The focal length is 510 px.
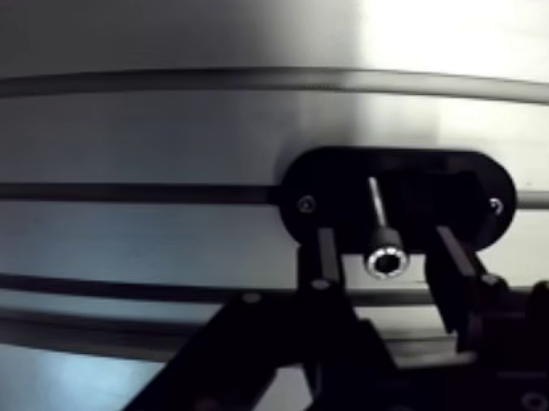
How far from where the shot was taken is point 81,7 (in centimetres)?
19.4

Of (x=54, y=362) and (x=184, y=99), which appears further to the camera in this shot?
(x=54, y=362)

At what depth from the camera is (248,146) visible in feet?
0.696

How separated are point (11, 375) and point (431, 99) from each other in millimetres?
258

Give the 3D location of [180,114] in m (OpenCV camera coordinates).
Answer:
(-0.039, -0.038, 0.209)

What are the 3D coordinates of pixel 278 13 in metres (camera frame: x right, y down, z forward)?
(0.001, -0.077, 0.193)

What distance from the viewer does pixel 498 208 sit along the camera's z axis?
8.11 inches

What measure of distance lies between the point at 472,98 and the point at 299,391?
161 mm

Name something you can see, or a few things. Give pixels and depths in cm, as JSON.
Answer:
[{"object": "black oval plate", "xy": [461, 190], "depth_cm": 20.0}, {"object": "table", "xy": [134, 131], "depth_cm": 21.2}, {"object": "bolt", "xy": [381, 262], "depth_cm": 17.4}]

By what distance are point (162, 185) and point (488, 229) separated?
0.473 ft

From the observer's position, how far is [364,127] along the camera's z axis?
208 mm

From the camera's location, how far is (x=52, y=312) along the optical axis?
0.245 meters

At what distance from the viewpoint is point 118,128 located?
0.693 ft

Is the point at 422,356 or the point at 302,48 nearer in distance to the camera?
the point at 302,48

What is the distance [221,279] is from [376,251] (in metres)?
0.089

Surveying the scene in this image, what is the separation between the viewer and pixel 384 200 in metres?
0.195

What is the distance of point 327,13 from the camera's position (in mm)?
192
